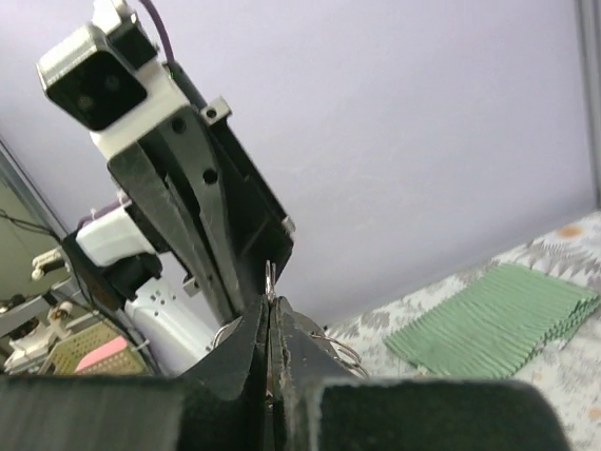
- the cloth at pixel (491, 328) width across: 26 centimeters.
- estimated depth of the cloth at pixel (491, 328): 65 centimeters.
